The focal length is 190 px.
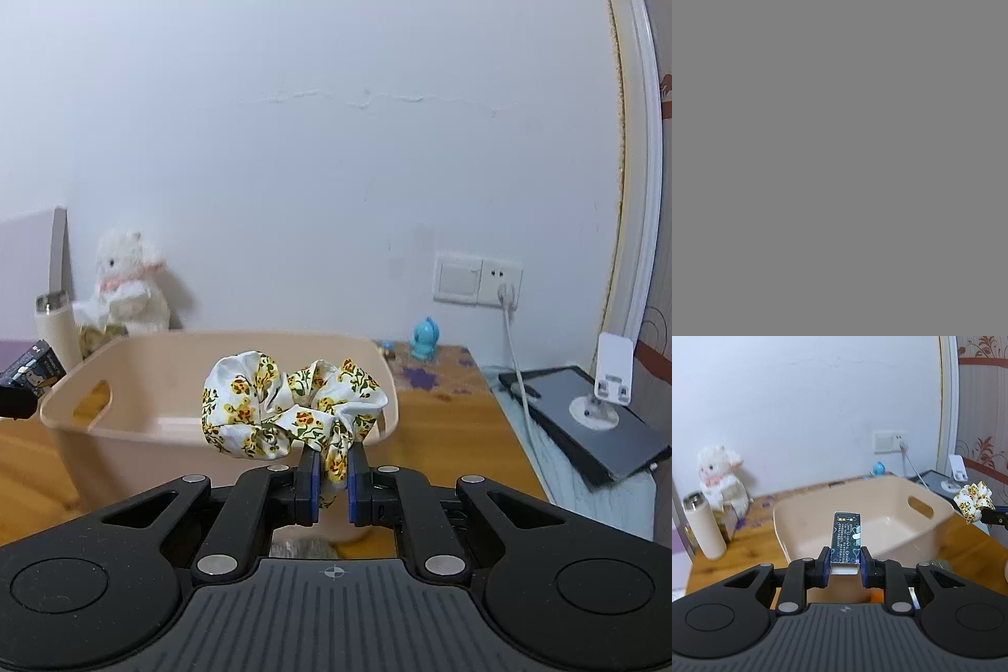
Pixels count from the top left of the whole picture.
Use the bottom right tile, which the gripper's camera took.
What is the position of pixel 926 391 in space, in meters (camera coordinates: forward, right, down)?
(0.712, 0.395, -0.521)

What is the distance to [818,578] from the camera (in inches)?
3.91

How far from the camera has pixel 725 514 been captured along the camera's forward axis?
0.448 metres

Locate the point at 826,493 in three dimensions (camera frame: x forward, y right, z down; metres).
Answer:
(0.401, -0.028, -0.022)

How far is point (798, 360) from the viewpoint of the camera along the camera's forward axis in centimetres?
49.7

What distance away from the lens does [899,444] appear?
30.94 inches

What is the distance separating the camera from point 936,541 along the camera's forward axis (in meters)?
0.303

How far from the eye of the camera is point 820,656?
0.039 meters

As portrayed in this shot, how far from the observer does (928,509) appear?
1.356 feet

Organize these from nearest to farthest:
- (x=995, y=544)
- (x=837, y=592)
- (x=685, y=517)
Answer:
(x=837, y=592) < (x=995, y=544) < (x=685, y=517)

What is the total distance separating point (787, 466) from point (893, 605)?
0.660 metres

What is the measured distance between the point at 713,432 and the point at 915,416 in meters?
0.814

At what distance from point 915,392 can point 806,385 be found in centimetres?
48.3

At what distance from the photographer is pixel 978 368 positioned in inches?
21.32

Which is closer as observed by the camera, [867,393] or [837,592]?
[837,592]

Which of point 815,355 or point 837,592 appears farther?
point 815,355

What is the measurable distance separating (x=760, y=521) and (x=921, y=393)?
829 mm
